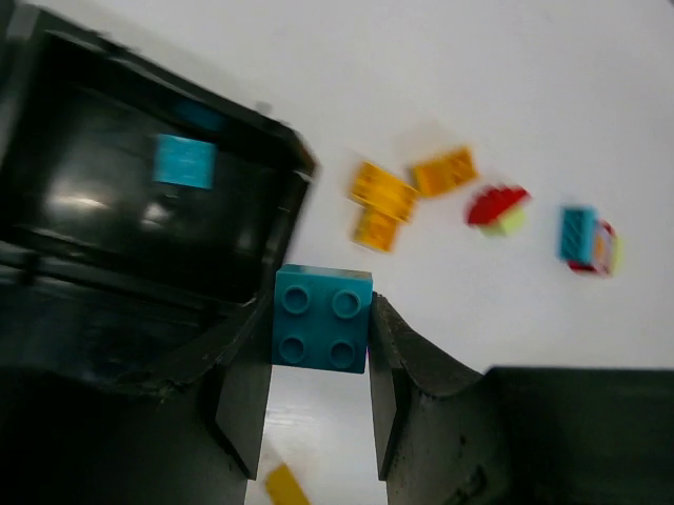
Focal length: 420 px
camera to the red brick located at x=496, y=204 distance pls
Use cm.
I'd say 40.1 cm.
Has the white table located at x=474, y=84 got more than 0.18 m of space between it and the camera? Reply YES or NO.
YES
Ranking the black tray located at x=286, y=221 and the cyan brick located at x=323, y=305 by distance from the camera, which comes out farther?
I think the black tray.
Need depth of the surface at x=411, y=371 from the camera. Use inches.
Approximately 3.1 in.
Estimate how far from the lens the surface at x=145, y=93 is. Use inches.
About 9.4 in from the camera.
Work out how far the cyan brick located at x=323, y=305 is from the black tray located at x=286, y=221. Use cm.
Looks like 16.6 cm.
